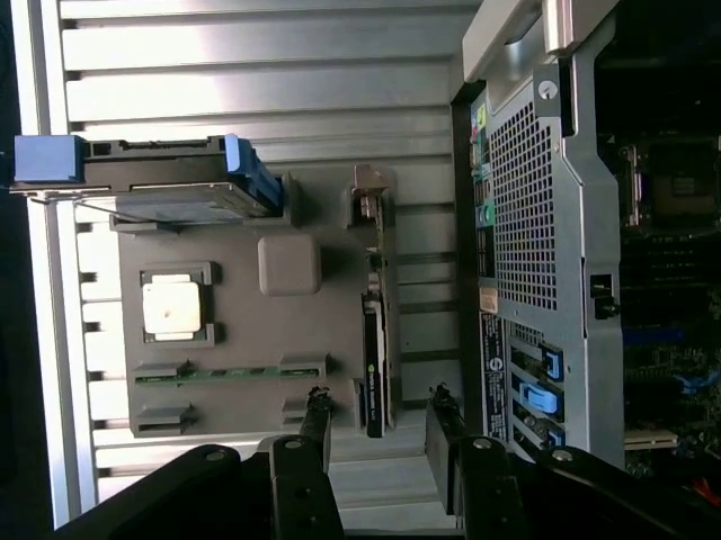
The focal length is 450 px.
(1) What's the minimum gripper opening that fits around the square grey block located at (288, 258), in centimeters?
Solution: Approx. 2.8 centimeters.
